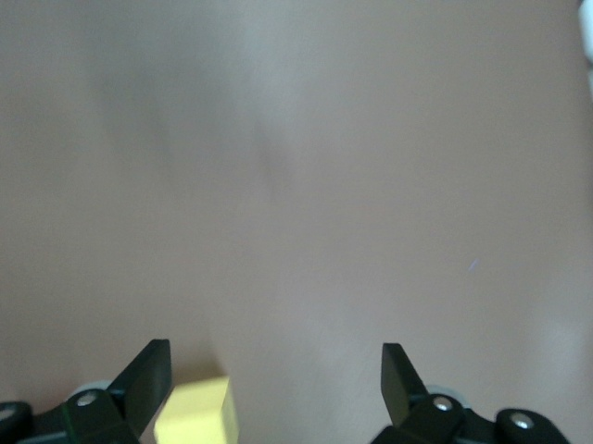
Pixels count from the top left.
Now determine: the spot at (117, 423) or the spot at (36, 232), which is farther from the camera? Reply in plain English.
Out of the spot at (117, 423) and the spot at (36, 232), the one further from the camera is the spot at (36, 232).
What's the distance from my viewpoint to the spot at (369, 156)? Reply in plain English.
From the look of it, the spot at (369, 156) is 38.1 cm from the camera.
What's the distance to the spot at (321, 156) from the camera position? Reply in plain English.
From the viewpoint of this photo, the spot at (321, 156) is 37.7 cm away.
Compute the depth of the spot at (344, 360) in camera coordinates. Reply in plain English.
The spot at (344, 360) is at a depth of 38.4 cm.
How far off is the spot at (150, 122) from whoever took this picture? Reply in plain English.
In this image, the depth of the spot at (150, 122) is roughly 36.3 cm.
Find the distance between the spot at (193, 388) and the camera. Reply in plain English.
The range from the camera to the spot at (193, 388) is 36.3 cm.
